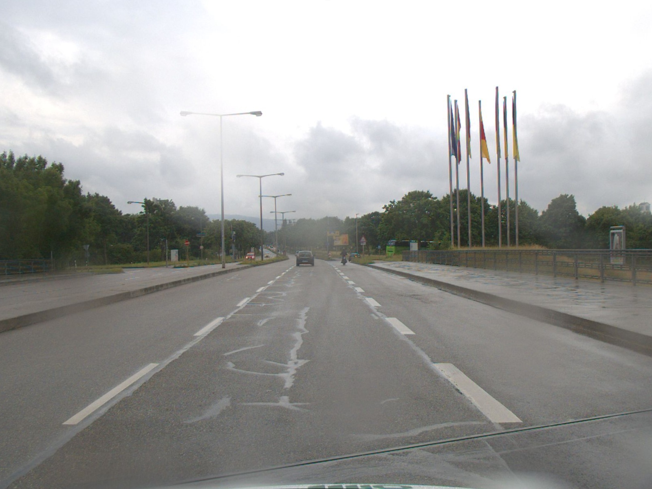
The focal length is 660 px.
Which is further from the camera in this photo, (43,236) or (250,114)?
(43,236)

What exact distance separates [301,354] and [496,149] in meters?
74.9

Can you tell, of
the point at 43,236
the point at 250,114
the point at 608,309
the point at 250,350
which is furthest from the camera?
the point at 43,236

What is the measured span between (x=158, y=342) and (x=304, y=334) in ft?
7.92

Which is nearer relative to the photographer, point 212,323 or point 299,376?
point 299,376

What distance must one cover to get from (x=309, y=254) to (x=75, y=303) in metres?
47.0

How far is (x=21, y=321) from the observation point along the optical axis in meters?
12.4

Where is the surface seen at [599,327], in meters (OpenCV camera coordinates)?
(4.83, 1.39, 11.64)

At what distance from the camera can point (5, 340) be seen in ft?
34.3

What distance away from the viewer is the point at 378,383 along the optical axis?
698cm

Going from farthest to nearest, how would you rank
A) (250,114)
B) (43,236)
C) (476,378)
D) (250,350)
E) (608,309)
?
1. (43,236)
2. (250,114)
3. (608,309)
4. (250,350)
5. (476,378)

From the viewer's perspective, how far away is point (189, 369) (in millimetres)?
7967

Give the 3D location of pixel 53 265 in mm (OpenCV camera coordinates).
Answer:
(-23135, 1673, 55916)

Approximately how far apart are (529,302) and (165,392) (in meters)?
11.1

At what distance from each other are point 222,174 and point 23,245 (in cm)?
1750

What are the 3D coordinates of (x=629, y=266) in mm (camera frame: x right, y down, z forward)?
(9228, 626, 20011)

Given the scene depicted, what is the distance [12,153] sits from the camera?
57.2 metres

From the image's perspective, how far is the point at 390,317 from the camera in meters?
13.8

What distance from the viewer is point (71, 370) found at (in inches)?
311

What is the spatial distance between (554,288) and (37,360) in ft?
47.5

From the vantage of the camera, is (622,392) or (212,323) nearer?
(622,392)

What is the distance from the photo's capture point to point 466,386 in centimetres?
695

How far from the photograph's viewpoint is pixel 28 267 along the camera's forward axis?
167ft
